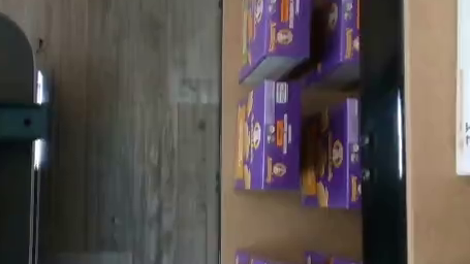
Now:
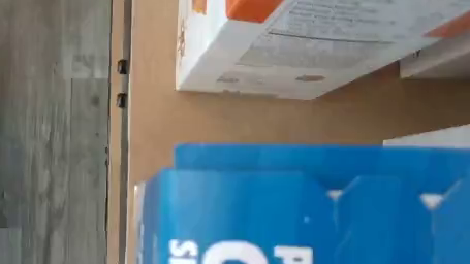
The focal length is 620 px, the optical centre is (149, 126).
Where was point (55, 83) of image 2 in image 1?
[162, 107]
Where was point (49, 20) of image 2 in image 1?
[156, 45]
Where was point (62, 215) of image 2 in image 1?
[171, 239]
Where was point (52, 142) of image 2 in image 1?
[160, 167]
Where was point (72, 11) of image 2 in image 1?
[179, 36]
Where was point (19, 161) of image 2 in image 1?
[128, 185]
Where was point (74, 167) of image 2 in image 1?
[183, 192]
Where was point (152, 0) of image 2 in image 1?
[429, 86]
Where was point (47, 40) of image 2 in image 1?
[154, 65]
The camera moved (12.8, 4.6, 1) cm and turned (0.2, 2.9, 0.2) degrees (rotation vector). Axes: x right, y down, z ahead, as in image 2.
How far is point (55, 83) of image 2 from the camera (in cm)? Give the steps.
In image 1: (162, 107)
Lens distortion: small
Corrected for the turn = (162, 107) rotated by (-0.2, -2.9, -0.2) degrees = (131, 109)
Parallax in x = 131 - 55 = 76 px
Pixels from centre = 131 - 149 = -18 px
Depth = (focal length * move right - pixels from centre * move ahead) / parallax = (620 * 12.8 - (-18) * 1) / 76 = (7936 - (-18)) / 76 = 7954 / 76 = 104.7 cm
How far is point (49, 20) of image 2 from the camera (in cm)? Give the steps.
In image 1: (156, 45)
Lens distortion: small
Corrected for the turn = (156, 45) rotated by (-0.2, -2.9, -0.2) degrees = (124, 47)
Parallax in x = 124 - 49 = 75 px
Pixels from centre = 124 - 149 = -25 px
Depth = (focal length * move right - pixels from centre * move ahead) / parallax = (620 * 12.8 - (-25) * 1) / 75 = (7936 - (-25)) / 75 = 7961 / 75 = 106.1 cm
